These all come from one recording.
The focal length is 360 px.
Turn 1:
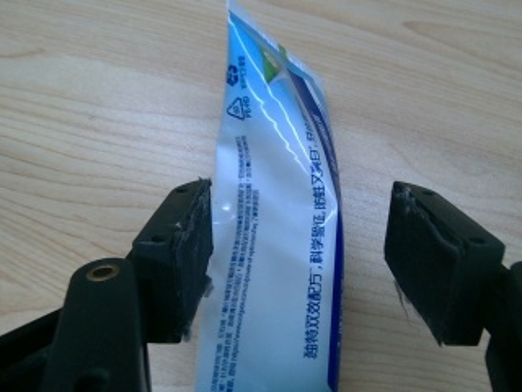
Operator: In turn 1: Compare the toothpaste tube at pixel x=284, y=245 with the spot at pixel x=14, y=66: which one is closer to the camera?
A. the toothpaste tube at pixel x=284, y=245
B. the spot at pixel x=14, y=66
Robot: A.
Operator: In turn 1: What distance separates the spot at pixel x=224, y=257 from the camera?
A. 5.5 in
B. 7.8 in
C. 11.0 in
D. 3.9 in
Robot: D.
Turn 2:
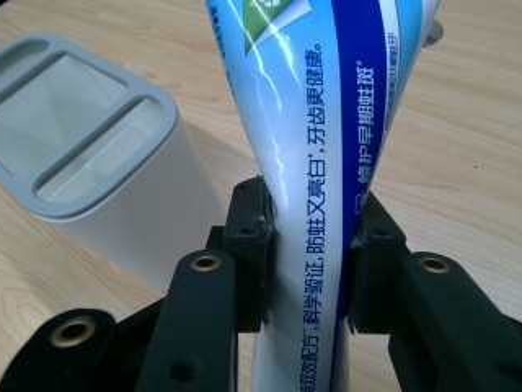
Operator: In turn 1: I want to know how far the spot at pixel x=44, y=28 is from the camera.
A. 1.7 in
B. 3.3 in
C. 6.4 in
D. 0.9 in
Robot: C.
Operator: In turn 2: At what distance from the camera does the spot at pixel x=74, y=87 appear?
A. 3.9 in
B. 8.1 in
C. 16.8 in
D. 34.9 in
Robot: B.
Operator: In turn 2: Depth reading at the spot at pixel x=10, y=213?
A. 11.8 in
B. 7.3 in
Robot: A.
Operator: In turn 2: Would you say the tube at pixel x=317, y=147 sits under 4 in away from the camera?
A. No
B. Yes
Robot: B.
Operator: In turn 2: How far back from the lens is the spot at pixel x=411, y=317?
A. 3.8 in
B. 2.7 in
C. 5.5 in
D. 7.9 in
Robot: B.
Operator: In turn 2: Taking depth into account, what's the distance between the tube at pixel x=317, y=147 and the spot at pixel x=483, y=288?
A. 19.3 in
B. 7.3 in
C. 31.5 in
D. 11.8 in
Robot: B.
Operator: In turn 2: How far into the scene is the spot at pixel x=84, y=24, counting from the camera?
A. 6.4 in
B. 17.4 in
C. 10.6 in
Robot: B.
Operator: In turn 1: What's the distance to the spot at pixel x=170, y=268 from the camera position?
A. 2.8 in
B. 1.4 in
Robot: A.
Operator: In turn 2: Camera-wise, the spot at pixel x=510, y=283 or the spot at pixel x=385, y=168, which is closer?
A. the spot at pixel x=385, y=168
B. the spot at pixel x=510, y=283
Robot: B.
